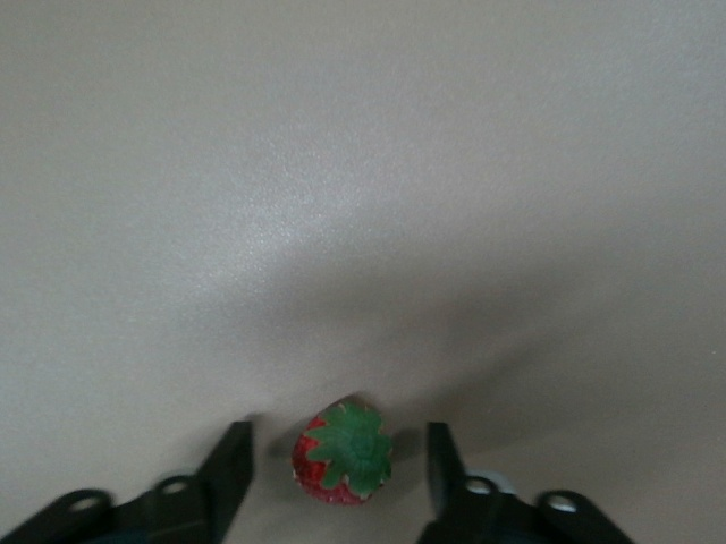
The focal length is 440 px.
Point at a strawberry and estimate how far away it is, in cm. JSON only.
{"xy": [342, 452], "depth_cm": 14.3}
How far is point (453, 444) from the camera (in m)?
0.139
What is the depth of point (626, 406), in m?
0.160
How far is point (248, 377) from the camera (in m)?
0.160
